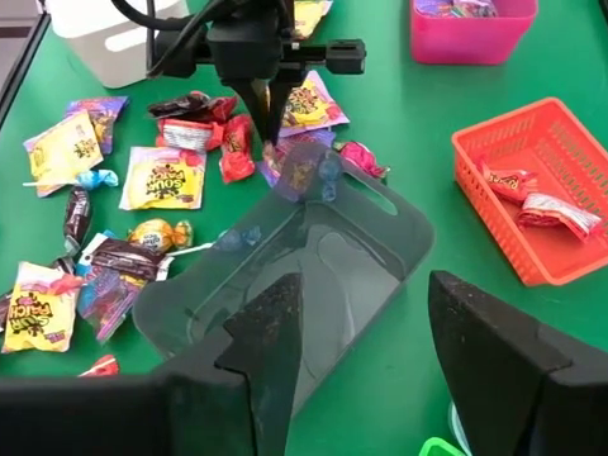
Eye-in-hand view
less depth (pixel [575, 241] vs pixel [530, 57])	pixel [575, 241]
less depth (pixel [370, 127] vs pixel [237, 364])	pixel [237, 364]
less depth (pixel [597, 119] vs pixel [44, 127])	pixel [597, 119]
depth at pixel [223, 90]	0.48 metres
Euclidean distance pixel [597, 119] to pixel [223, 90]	0.41 metres
